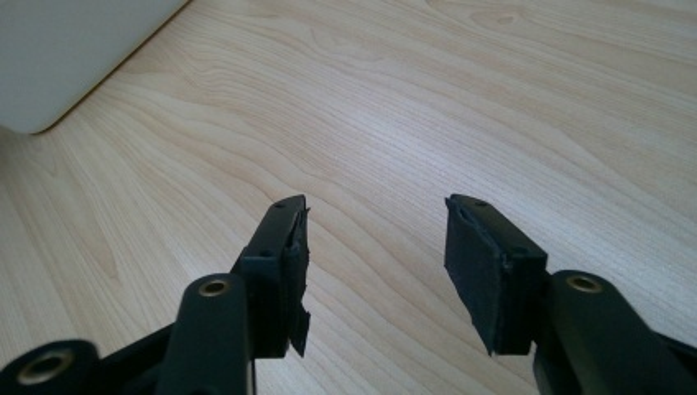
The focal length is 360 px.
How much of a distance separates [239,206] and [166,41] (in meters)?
0.224

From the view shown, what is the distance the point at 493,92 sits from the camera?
21.6cm

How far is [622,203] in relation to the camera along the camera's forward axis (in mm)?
170

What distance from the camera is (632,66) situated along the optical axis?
199 mm

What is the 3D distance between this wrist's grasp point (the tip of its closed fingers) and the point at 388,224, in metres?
0.088

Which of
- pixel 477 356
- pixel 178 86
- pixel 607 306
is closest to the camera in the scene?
pixel 607 306

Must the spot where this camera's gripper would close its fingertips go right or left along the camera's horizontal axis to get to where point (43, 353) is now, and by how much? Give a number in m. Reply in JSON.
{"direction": "left", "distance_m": 0.055}

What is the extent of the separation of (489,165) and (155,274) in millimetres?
216

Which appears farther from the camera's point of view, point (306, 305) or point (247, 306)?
point (306, 305)

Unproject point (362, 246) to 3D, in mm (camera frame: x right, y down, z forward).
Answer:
(8, 27, 198)

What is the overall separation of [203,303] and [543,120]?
0.663 feet

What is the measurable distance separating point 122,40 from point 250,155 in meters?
0.214

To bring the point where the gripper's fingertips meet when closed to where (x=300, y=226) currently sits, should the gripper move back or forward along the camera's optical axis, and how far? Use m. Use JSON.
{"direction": "back", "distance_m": 0.021}

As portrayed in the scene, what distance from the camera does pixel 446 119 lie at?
0.716ft

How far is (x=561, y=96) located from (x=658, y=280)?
10.7 cm

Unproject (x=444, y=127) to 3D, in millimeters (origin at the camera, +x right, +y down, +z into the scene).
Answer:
(58, -42, 216)

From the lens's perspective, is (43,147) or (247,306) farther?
(43,147)

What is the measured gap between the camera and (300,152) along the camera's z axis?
23.9 centimetres

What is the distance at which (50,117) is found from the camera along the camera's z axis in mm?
334

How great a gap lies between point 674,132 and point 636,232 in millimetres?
59

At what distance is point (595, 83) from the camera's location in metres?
0.200

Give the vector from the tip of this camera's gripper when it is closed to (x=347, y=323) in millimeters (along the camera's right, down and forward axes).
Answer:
(-9, 58, 69)

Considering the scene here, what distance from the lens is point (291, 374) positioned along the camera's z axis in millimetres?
178

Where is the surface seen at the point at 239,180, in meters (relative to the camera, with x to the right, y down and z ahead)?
(-0.074, -0.012, 0.244)

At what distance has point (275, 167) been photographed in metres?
0.240

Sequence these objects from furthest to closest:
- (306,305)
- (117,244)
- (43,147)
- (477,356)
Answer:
1. (43,147)
2. (117,244)
3. (306,305)
4. (477,356)

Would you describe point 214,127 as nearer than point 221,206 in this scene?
No
